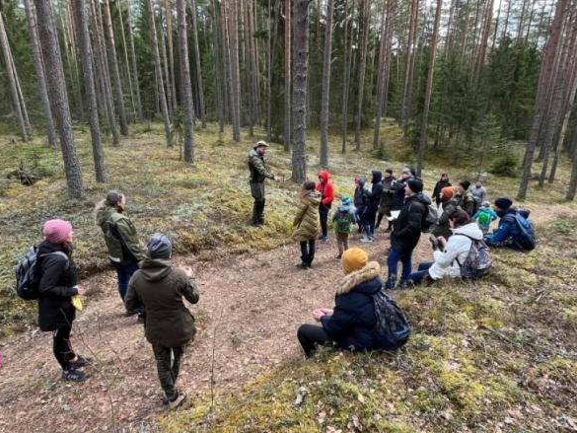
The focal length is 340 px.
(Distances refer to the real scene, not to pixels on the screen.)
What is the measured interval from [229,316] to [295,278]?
2077 millimetres

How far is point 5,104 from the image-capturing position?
2730 cm

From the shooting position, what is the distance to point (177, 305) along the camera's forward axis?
3.84 metres

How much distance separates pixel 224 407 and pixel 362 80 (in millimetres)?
28156

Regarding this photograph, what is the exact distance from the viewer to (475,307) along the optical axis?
5.59 meters

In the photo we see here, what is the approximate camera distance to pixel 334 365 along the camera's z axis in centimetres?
401

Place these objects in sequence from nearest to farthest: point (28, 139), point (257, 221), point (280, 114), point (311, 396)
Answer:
point (311, 396)
point (257, 221)
point (28, 139)
point (280, 114)

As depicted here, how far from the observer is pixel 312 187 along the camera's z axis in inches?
313

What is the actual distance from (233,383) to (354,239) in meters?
7.17

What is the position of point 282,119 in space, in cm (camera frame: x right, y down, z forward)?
(-67, -733, 2649)

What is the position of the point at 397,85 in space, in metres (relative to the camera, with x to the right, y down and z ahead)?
(12.01, -14.75, 40.81)

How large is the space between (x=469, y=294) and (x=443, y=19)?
41.7m

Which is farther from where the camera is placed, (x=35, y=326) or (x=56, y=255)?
(x=35, y=326)

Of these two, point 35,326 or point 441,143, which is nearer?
point 35,326

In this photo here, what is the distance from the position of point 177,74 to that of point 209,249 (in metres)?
35.5

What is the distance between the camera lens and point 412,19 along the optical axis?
81.9ft

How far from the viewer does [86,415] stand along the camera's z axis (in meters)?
4.15

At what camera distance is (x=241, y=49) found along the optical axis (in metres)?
35.5

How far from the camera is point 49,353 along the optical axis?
527cm

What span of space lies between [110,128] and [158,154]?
729 centimetres

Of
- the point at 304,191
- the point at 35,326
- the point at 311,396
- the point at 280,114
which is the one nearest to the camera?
the point at 311,396

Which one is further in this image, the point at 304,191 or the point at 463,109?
the point at 463,109

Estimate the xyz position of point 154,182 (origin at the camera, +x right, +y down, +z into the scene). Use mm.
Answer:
(-5070, -1236, 12330)
